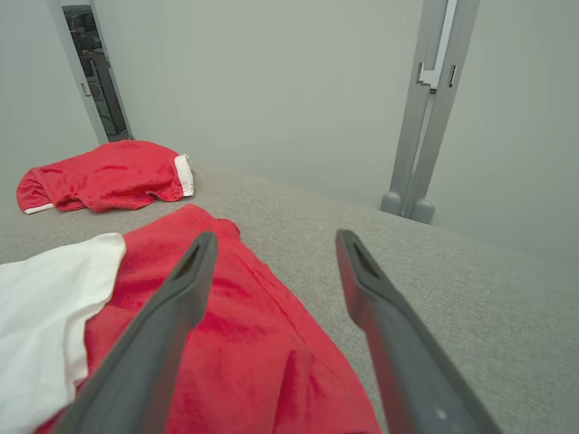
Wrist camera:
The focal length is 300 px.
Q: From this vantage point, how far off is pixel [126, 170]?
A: 47.1 cm
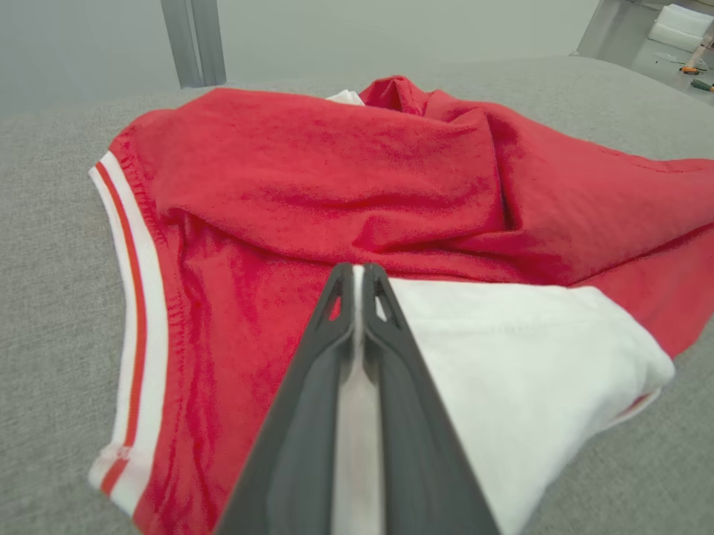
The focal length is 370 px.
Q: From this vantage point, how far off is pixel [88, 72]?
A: 47.8 cm
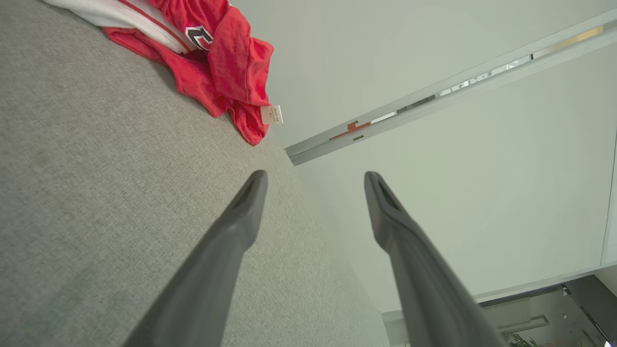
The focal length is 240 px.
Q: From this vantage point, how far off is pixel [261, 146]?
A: 35.5 cm
